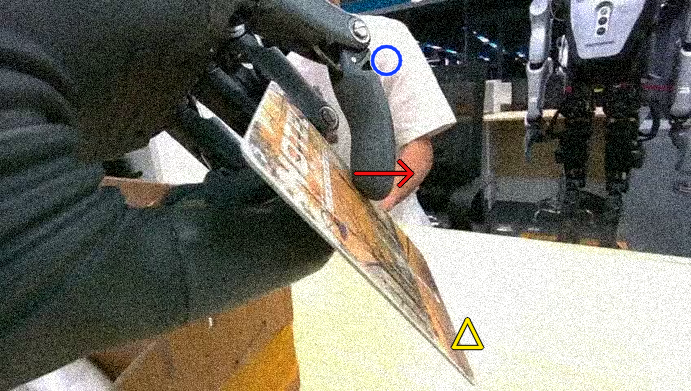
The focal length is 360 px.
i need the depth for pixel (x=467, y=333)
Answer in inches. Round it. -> Approximately 12 in.
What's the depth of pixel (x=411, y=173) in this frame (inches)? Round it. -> Approximately 31 in.
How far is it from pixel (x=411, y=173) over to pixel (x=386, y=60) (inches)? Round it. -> Approximately 10 in.
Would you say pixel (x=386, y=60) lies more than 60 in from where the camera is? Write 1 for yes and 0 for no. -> 0
